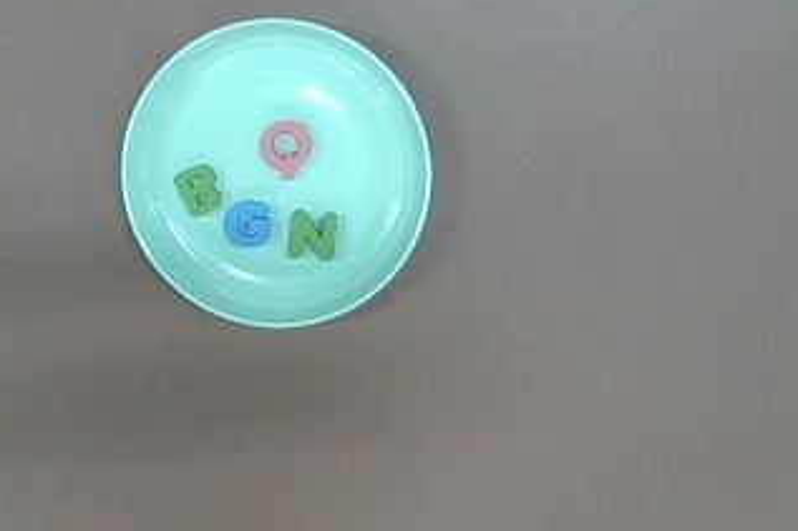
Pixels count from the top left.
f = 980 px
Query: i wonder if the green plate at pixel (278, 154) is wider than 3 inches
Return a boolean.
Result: True
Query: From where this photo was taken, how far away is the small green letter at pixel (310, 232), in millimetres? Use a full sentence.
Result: From the lens, the small green letter at pixel (310, 232) is about 648 millimetres away.
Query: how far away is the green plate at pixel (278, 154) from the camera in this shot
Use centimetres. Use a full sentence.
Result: The estimated depth of the green plate at pixel (278, 154) from the camera is 64.1 centimetres.
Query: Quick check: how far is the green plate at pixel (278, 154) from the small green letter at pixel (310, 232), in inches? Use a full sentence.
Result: The segment joining the green plate at pixel (278, 154) and the small green letter at pixel (310, 232) has a length of 2.2 inches.
